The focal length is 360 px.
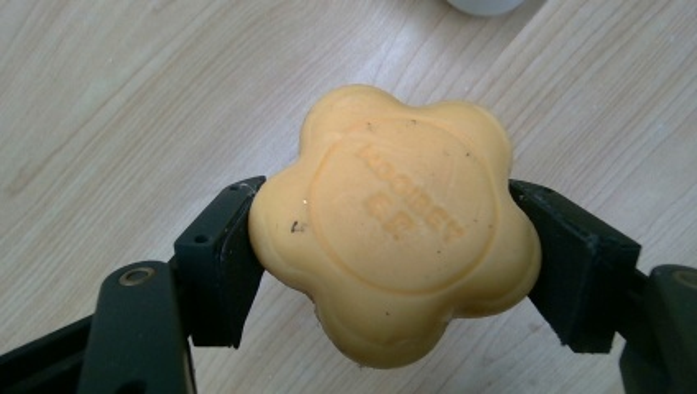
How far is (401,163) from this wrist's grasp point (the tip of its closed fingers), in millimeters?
44

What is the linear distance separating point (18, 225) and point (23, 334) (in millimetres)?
55

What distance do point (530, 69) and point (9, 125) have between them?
0.806 feet

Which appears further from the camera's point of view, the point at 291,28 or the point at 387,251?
the point at 291,28

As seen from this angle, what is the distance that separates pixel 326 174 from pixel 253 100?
109 millimetres

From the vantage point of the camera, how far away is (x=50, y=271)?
17.7cm

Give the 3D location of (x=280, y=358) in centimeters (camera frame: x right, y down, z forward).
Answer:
(-3.2, 7.6, 16.8)

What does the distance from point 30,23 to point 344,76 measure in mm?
153

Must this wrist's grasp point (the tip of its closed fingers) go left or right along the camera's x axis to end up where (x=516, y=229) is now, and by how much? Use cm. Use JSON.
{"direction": "right", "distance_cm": 2.5}

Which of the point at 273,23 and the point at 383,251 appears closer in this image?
the point at 383,251

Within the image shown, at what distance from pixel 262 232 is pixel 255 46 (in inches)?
4.69

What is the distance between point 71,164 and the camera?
17.2cm

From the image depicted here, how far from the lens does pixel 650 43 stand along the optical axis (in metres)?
0.15

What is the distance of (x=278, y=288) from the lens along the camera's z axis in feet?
0.55

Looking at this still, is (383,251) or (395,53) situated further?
(395,53)

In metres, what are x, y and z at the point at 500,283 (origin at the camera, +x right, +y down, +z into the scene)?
(0.030, 0.017, 0.071)

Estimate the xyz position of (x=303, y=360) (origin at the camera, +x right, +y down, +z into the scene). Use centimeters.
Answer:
(-2.1, 7.7, 16.8)

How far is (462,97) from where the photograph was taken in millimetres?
157

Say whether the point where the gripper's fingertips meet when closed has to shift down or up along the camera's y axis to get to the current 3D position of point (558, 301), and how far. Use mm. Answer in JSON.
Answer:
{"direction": "down", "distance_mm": 20}

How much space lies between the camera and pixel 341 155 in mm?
71

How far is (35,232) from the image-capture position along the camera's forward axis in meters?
0.18

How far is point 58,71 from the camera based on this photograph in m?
0.17

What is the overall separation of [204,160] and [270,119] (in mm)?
37

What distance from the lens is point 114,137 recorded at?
169 mm

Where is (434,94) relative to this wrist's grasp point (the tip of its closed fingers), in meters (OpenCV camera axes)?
(0.028, -0.048, 0.046)
